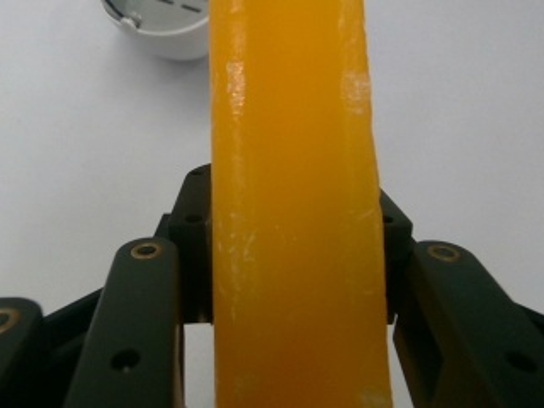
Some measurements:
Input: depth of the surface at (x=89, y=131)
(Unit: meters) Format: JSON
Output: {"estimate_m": 0.224}
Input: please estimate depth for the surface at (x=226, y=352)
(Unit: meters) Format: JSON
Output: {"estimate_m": 0.070}
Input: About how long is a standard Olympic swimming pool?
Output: A standard Olympic swimming pool is 50 metres long.
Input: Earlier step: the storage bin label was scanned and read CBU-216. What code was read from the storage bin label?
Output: CBU-216
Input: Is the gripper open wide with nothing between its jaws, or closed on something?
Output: It is closed on something.
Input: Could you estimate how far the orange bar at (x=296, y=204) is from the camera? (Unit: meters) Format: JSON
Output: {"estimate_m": 0.074}
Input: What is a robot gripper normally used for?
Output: Grasping and moving objects
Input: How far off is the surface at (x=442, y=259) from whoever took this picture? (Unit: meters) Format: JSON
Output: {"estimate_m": 0.078}
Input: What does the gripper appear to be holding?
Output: It appears to be holding a long, smooth orange object.
